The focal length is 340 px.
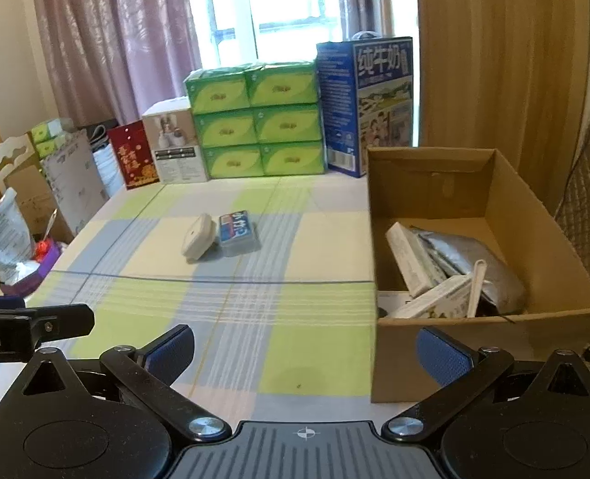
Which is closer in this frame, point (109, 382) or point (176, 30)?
point (109, 382)

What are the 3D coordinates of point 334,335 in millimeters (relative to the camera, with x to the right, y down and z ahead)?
(46, 113, 388)

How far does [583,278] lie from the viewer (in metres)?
0.231

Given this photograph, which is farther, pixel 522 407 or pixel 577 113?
pixel 577 113

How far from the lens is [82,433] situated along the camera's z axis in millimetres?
47

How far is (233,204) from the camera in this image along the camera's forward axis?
659 mm

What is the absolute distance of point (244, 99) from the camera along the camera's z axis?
0.627 meters

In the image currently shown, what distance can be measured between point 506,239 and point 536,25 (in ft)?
1.920

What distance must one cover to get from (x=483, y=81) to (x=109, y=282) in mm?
889

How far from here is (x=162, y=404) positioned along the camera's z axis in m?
0.062

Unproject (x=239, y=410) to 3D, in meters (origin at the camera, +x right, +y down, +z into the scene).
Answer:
(-0.059, 0.177, 0.320)

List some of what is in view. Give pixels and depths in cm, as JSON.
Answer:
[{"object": "cardboard box", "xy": [530, 223], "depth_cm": 35.3}]

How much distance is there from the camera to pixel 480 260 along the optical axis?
0.346 m

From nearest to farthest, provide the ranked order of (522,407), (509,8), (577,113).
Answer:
(522,407) < (509,8) < (577,113)

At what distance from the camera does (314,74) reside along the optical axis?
0.579 metres

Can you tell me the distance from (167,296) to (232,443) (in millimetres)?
462

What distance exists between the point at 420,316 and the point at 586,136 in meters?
0.731

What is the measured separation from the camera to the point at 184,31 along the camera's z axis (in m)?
1.332
